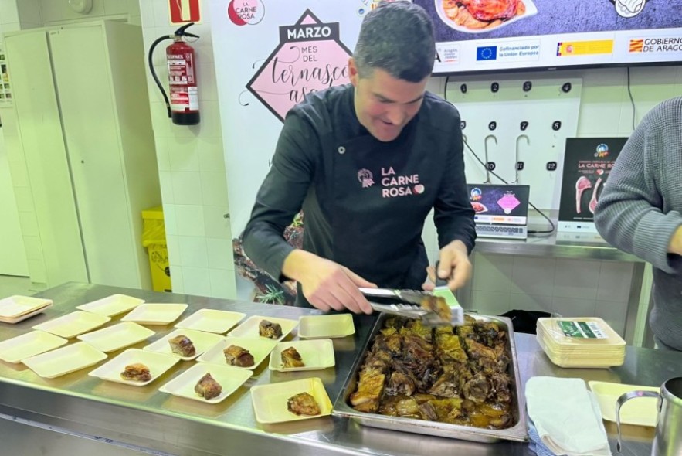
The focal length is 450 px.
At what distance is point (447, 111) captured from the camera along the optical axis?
5.61 ft

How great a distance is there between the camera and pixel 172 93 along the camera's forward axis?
3.29 metres

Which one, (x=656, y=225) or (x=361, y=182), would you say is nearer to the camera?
(x=656, y=225)

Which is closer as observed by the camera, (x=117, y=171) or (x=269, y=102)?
(x=269, y=102)

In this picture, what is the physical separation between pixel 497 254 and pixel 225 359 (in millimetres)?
2274

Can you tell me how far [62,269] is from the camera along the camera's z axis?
459cm

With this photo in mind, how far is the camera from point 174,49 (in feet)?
10.3

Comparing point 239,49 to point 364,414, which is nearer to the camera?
point 364,414

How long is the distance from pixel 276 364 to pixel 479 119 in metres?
2.27

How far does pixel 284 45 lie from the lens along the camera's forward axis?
2625 millimetres

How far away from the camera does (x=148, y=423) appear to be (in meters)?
1.13

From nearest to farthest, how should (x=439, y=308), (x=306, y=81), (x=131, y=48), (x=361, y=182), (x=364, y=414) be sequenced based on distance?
(x=364, y=414) < (x=439, y=308) < (x=361, y=182) < (x=306, y=81) < (x=131, y=48)

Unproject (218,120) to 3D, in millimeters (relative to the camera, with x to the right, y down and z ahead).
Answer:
(-915, -802, 3408)

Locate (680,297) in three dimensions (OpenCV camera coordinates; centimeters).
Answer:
(104, 21, 140)

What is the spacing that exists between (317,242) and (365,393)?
778mm

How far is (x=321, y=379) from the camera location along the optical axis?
1229 millimetres

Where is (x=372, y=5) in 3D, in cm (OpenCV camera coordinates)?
(17, -121, 247)

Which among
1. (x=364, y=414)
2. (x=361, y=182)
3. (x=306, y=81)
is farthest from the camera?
(x=306, y=81)

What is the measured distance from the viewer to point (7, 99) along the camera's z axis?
15.3 feet

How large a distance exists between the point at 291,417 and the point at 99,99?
12.8 ft

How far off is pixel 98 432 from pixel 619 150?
280 cm

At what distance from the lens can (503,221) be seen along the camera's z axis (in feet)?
8.75

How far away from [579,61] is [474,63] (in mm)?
569
